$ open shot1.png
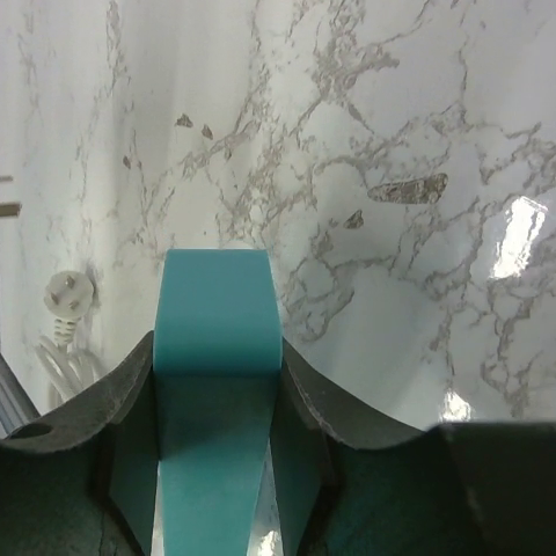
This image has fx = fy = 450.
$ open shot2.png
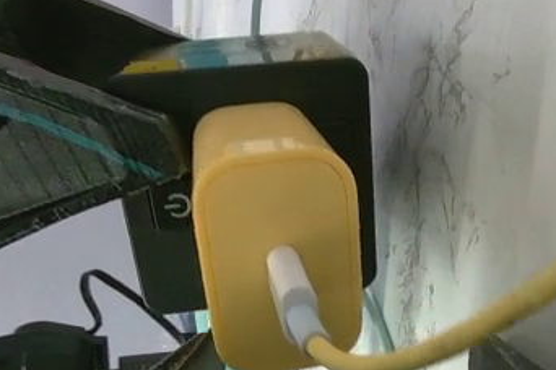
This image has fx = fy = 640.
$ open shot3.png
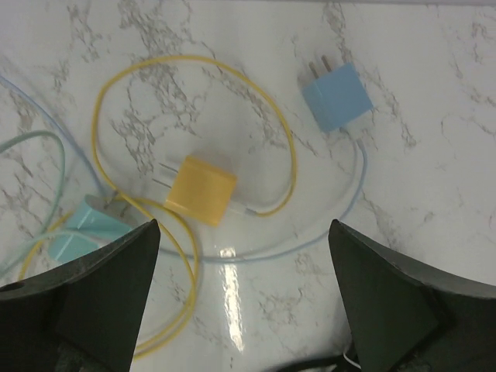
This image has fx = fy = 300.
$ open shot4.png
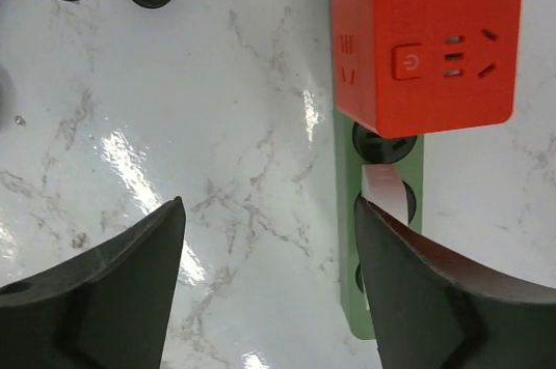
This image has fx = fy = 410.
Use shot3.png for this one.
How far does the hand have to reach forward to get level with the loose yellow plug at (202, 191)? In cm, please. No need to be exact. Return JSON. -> {"answer_cm": 6}
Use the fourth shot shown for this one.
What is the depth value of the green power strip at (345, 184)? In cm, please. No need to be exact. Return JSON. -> {"answer_cm": 24}
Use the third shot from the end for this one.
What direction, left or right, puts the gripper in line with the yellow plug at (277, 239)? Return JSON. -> {"answer": "left"}
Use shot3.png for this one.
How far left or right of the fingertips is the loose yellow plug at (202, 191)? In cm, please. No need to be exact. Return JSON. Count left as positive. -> {"left_cm": 3}
